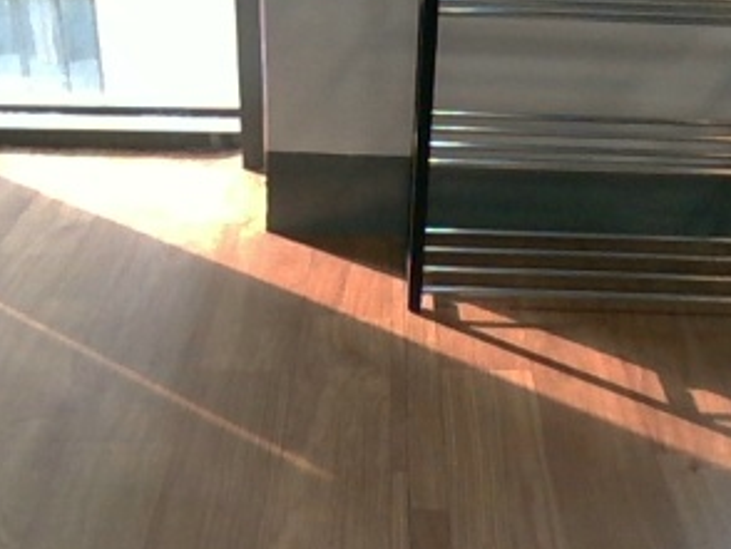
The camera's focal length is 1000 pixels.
<question>Can you tell me which is farther away, the spot at pixel 612,393 or the spot at pixel 394,309?</question>
<answer>The spot at pixel 394,309.</answer>
<question>Can you tell me which is farther away, the spot at pixel 476,339 or the spot at pixel 558,475?</question>
<answer>The spot at pixel 476,339.</answer>
<question>Can you tell me which is farther away, the spot at pixel 409,490 or the spot at pixel 297,331?</question>
<answer>The spot at pixel 297,331.</answer>
<question>Estimate how far from the lens the spot at pixel 175,388 is.</question>
<answer>About 102.0 centimetres.</answer>
